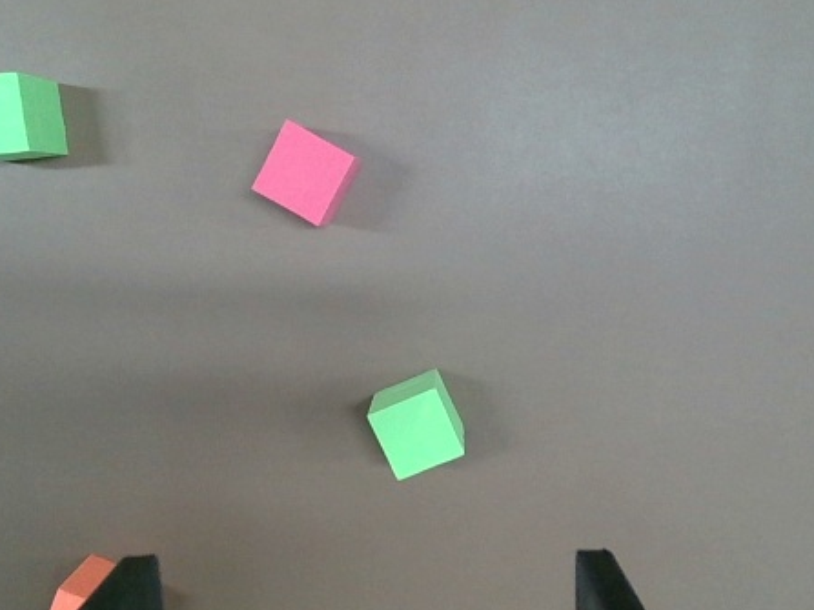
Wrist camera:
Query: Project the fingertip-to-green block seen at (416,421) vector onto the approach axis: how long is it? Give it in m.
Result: 0.379 m.
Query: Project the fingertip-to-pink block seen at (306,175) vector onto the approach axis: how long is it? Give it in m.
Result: 0.391 m.
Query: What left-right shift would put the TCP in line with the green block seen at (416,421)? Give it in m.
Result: Right by 0.013 m.
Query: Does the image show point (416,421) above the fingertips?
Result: Yes.
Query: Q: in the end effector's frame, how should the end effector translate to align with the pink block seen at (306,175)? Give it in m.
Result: Left by 0.070 m, up by 0.114 m.
